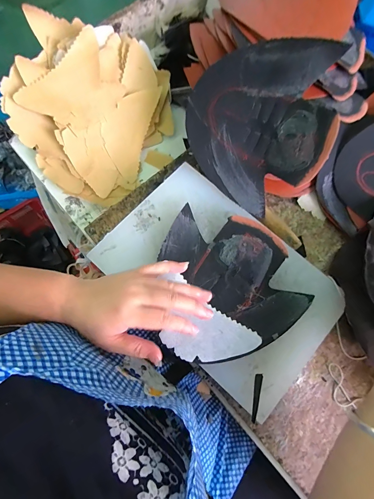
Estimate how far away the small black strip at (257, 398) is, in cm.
32.3
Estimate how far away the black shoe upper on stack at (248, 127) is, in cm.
34.6
